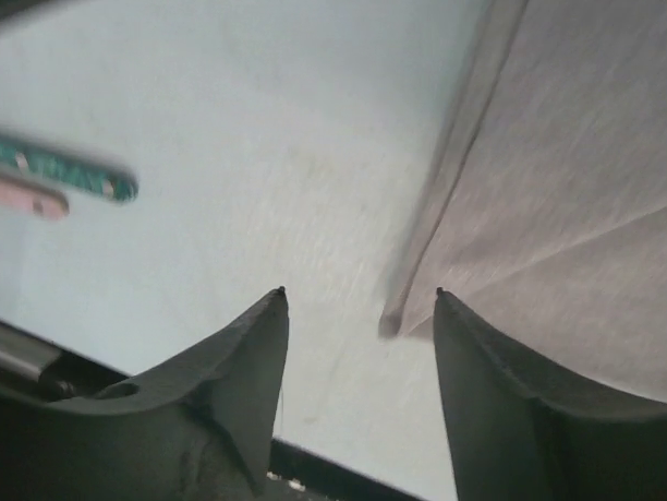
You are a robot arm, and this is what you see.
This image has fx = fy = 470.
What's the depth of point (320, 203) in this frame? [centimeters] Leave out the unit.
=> 23.6
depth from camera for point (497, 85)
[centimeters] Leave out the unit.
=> 20.1
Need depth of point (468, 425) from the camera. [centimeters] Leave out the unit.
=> 9.4
